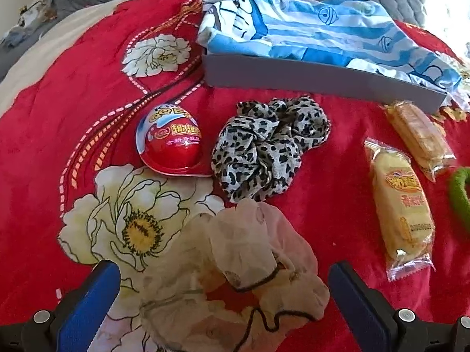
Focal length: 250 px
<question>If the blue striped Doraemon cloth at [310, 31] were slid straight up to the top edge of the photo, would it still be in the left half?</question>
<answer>No.</answer>
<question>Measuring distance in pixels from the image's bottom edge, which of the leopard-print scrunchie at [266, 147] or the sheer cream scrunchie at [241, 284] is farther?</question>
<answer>The leopard-print scrunchie.</answer>
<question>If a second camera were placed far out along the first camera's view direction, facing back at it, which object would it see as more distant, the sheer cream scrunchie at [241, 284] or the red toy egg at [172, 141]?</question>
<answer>The sheer cream scrunchie.</answer>
